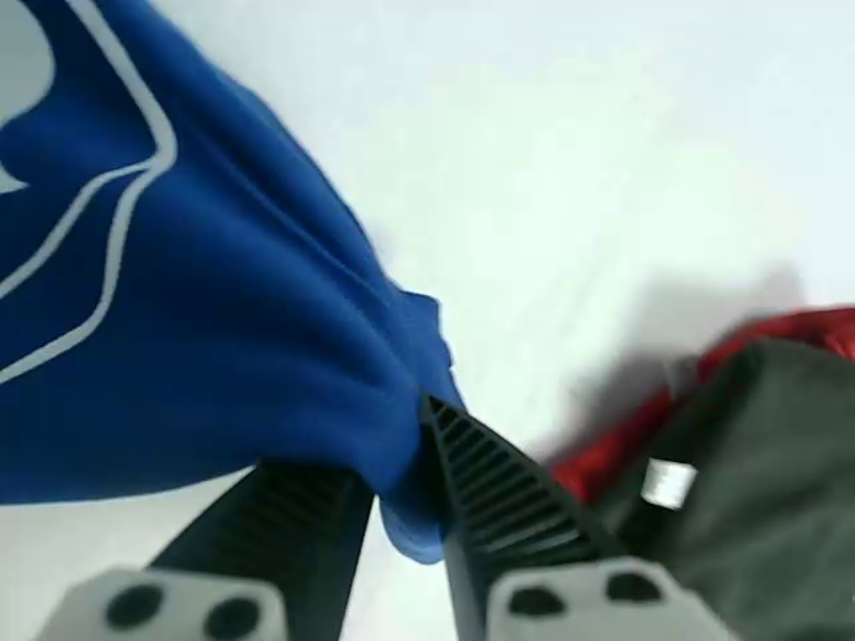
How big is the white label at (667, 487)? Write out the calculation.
Actual size ≈ 1.6 cm
Opposite edges: (662, 507), (674, 462)
Size in the image = √((674 - 662)² + (507 - 462)²) = 47 px
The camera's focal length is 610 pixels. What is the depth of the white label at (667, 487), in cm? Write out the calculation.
Depth = focal length · actual size / size in the image = 610 · 1.6 / 47 = 20.8 cm
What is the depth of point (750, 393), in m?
0.198
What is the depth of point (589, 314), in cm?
23.2
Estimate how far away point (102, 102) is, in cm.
17.1
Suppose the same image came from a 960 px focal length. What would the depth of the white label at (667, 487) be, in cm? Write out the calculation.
Depth = focal length · actual size / size in the image = 960 · 1.6 / 47 = 32.7 cm
